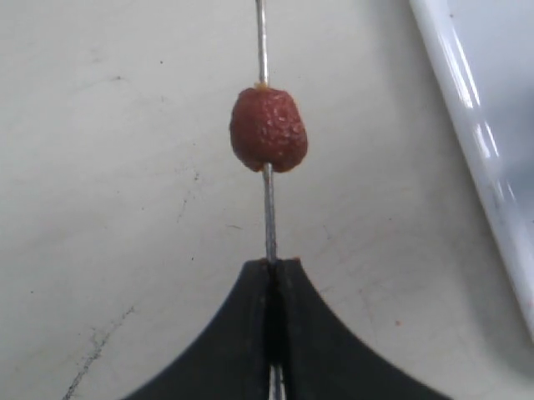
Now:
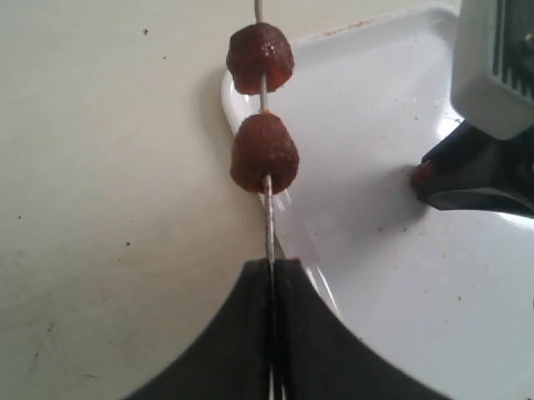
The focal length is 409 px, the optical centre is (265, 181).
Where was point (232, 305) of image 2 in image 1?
on the gripper
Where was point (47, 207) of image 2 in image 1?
[187, 53]
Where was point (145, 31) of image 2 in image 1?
out of view
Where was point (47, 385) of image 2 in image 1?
[195, 231]
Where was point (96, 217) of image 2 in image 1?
[236, 67]
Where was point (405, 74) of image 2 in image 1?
out of view
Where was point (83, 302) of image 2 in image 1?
[225, 155]
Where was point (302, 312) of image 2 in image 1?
on the gripper
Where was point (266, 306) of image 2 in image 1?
on the gripper
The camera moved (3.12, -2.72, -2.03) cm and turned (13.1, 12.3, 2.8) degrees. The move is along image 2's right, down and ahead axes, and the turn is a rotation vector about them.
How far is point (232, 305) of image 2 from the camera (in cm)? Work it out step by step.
Match in image 1: it moves with the camera, so can't triangulate
Depth ≈ 9.0 cm
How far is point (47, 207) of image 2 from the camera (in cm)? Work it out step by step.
Match in image 1: (187, 53)
Lens distortion: small
Without the rotation = (187, 53) rotated by (-13.1, -12.3, -2.8) degrees = (92, 152)
Disparity in y = 152 - 207 = -55 px
Pixels from centre = 152 - 181 = -29 px
Depth = (focal length · move down - pixels from centre · move ahead) / disparity = (409 · (-2.72) - (-29) · (-2.03)) / (-55) = (-1112.48 - 58.87) / (-55) = -1171.35 / (-55) = 21.3 cm
